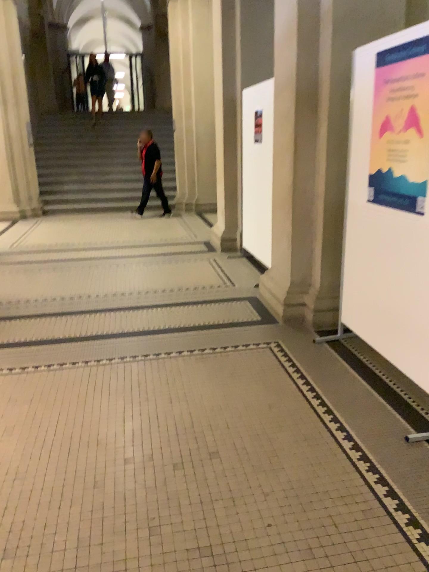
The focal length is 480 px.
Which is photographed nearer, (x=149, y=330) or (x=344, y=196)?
(x=344, y=196)

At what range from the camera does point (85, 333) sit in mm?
3682

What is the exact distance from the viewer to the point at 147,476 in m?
2.12

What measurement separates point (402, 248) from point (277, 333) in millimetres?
1314

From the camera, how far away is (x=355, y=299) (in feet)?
10.6

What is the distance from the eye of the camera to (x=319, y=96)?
3.35m

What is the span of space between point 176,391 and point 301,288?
1438mm

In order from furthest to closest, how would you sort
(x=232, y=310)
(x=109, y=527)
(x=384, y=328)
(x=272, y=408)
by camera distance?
(x=232, y=310), (x=384, y=328), (x=272, y=408), (x=109, y=527)

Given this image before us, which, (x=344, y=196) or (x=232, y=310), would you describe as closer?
(x=344, y=196)

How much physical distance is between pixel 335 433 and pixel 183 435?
760 millimetres

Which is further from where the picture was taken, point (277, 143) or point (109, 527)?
point (277, 143)

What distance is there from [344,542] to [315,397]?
1024 millimetres

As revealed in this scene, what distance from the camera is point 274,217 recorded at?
3.83 metres

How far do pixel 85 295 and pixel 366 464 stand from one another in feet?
10.4

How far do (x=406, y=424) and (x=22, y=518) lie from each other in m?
1.84

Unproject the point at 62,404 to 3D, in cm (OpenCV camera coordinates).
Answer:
(-86, 71, 273)

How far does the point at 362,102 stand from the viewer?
9.33 feet

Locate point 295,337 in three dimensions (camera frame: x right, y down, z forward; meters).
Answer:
(0.61, 0.43, 3.55)

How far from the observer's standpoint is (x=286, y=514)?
1.88 metres

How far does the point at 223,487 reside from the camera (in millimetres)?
2035

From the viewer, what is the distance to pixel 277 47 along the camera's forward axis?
140 inches

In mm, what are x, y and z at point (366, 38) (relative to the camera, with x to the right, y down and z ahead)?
(1031, -1631, 3221)

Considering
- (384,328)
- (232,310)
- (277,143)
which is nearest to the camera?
(384,328)
